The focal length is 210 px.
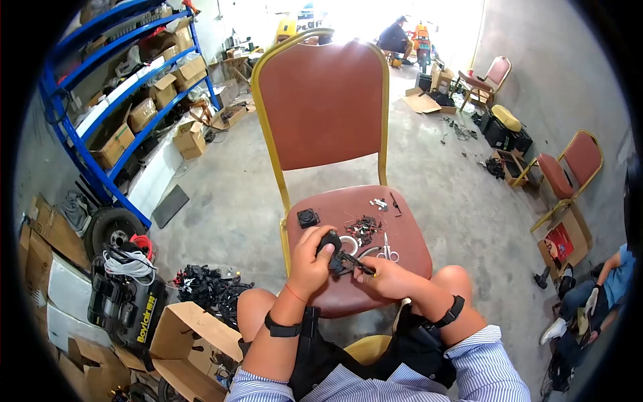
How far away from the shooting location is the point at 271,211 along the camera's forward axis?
117.5 centimetres

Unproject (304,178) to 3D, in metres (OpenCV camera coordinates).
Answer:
(-0.135, -0.159, 1.266)

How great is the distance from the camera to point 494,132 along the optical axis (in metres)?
1.439

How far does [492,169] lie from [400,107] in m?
1.049

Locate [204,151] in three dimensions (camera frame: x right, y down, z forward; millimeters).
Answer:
(-1071, -464, 1537)

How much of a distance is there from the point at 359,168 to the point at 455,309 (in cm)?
114.9

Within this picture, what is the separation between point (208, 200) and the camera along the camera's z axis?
4.004ft

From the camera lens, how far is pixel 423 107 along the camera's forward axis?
1714 millimetres

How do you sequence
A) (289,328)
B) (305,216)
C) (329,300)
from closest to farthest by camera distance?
(289,328) → (329,300) → (305,216)

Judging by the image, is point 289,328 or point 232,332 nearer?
point 289,328

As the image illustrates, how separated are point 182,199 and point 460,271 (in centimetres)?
166.0

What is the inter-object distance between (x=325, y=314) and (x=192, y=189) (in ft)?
4.435

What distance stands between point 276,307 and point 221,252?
0.847 meters

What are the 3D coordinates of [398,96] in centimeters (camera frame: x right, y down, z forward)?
(78.0, -118.4, 193.4)

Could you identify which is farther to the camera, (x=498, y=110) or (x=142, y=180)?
(x=498, y=110)

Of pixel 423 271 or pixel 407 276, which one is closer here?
pixel 407 276

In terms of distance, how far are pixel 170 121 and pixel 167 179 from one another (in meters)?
0.585

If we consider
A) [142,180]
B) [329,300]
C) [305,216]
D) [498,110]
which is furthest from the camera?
[498,110]

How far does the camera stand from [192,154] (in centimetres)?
147.3

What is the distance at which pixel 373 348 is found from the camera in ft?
1.716

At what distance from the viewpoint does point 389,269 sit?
36.3 cm

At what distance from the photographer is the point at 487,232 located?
1016 millimetres

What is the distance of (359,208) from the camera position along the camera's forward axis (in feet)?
2.049
